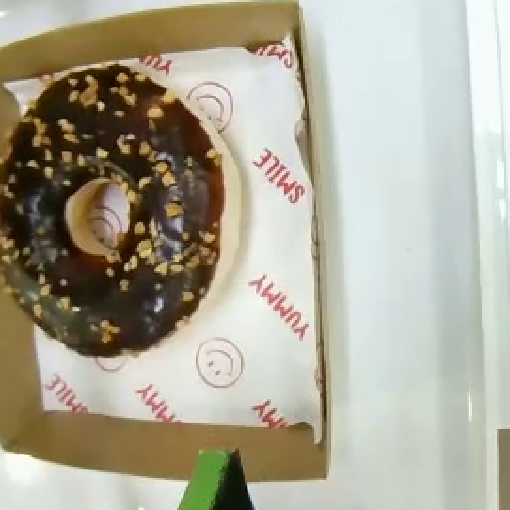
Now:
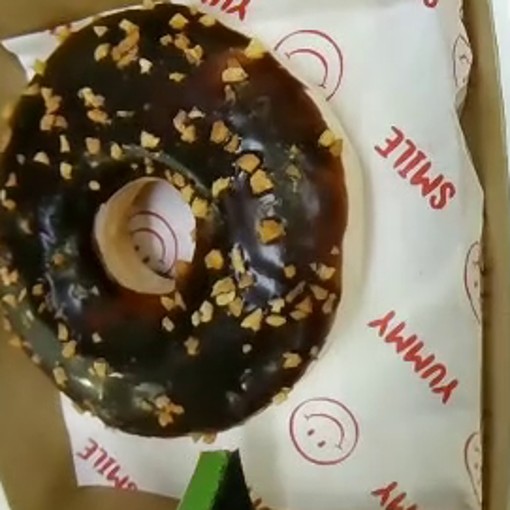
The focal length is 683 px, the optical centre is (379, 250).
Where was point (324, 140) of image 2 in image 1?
[209, 154]
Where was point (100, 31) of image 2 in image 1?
[73, 82]
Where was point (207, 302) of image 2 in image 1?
[134, 255]
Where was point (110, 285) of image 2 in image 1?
[73, 249]
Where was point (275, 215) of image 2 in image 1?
[177, 200]
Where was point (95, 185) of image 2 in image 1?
[67, 182]
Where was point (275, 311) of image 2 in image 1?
[176, 261]
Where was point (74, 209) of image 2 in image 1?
[52, 198]
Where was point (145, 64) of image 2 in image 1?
[101, 105]
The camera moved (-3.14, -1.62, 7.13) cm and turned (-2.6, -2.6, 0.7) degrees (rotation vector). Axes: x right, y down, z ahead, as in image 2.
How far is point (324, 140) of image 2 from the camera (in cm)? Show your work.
In image 1: (209, 154)
Lens distortion: small
Corrected for the turn = (209, 154) rotated by (2.6, 2.6, -0.7) degrees = (239, 125)
Shift in x = 239 − 324 = -85 px
Pixels from centre = 239 − 379 = -140 px
Depth = (focal length × move right − pixels from centre × move ahead) ÷ shift = (683 × (-3.14) − (-140) × 7.13) ÷ (-85) = (-2144.62 − (-998.2)) ÷ (-85) = -1146.42 ÷ (-85) = 13.5 cm
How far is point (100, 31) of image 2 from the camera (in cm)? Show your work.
In image 1: (73, 82)
Lens distortion: too large to triangulate
Depth ≈ 12.8 cm
